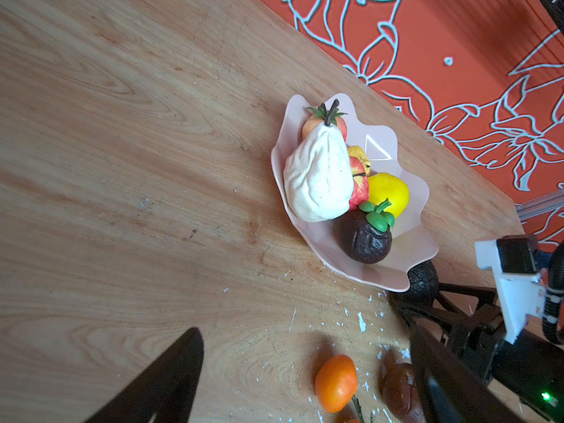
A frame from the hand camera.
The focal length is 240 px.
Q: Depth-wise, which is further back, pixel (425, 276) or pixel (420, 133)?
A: It's pixel (420, 133).
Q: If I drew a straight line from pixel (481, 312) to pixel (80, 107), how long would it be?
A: 44 centimeters
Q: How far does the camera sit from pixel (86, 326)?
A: I'd say 18 centimeters.
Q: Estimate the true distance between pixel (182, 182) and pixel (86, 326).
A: About 13 centimeters.
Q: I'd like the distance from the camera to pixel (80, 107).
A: Approximately 24 centimeters.
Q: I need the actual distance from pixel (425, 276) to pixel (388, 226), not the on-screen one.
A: They're about 9 centimeters apart.
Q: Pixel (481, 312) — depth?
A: Looks like 23 centimeters.
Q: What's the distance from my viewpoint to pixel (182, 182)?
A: Somewhere near 25 centimeters.
